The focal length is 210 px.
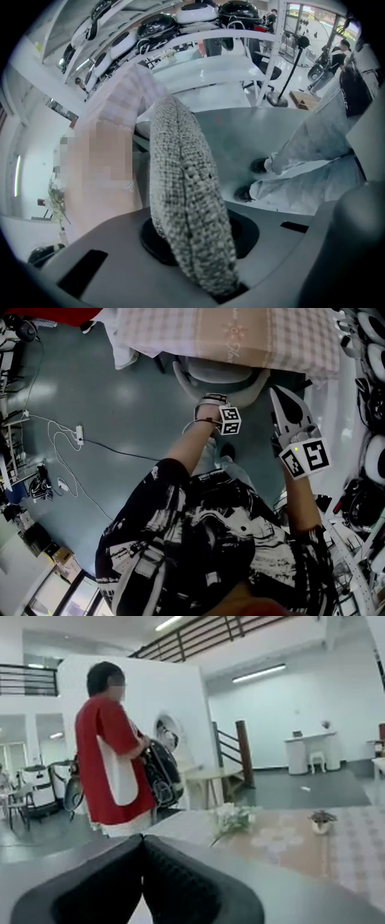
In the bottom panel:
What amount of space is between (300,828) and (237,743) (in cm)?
382.5

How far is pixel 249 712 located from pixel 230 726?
593 mm

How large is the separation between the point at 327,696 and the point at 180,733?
11.008 ft

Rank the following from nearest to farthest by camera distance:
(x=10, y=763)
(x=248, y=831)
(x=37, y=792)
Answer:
(x=248, y=831) < (x=37, y=792) < (x=10, y=763)

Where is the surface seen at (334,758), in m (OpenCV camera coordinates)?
(2.875, -0.153, 3.977)

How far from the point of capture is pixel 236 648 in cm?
362.6

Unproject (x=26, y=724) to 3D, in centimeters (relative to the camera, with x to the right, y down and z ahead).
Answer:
(-390.8, -100.3, 386.5)

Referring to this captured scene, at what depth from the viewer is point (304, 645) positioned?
3161 millimetres

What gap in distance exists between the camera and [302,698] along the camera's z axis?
4.221 metres

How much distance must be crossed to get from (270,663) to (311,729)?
5.539ft

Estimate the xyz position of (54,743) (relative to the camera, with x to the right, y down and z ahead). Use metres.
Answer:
(-4.525, -0.784, 5.844)

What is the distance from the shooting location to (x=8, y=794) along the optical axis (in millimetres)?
2950

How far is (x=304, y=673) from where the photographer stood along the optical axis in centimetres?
406.4

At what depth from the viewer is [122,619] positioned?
6.253 meters

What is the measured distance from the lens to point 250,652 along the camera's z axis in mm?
3517

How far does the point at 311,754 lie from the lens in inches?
163.91

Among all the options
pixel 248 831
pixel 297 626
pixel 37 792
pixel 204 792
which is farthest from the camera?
pixel 37 792

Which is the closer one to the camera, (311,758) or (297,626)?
(297,626)

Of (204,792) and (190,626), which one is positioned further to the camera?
(190,626)

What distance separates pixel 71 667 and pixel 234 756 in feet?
13.885

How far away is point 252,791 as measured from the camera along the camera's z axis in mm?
3840

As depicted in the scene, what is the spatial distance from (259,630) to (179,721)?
2450mm

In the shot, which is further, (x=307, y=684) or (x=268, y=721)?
(x=268, y=721)
